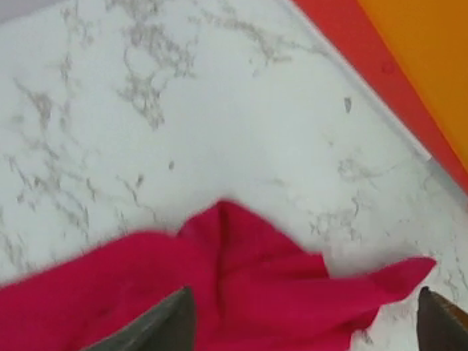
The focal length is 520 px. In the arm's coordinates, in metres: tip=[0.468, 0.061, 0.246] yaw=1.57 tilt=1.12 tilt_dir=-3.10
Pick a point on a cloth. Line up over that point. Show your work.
Cloth: pixel (277, 317)
Where the gripper would land: (329, 339)
Error right in the picture: about -0.035 m
Error up in the picture: about 0.014 m
Picture right, in the arm's axes = (cos(yaw), sin(yaw)) = (cos(1.57), sin(1.57)) = (0.001, 1.000)
Picture up, in the arm's axes = (-sin(yaw), cos(yaw)) = (-1.000, 0.001)
Move = error right * picture right + error up * picture up = -0.035 * (0.001, 1.000) + 0.014 * (-1.000, 0.001) = (-0.014, -0.035) m
Target = tip + move = (0.468, 0.061) + (-0.014, -0.035) = (0.454, 0.026) m
Distance to move = sqrt((-0.014)^2 + (-0.035)^2) = 0.038 m
Lined up before the move (within 0.02 m)? 0.038 >= 0.02, so no
